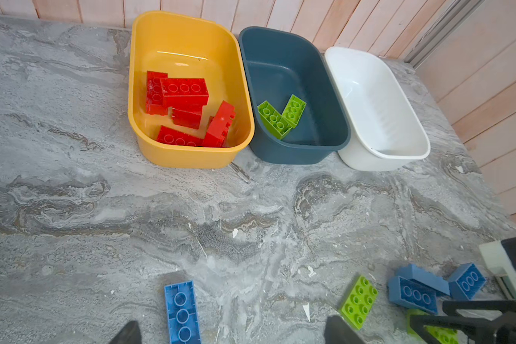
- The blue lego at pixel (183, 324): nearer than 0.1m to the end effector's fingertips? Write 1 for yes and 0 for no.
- 0
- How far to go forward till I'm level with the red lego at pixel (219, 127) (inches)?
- around 10.9in
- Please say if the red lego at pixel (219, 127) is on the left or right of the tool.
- left
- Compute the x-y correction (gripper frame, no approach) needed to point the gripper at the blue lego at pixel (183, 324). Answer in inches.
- left 2.1in, down 6.2in
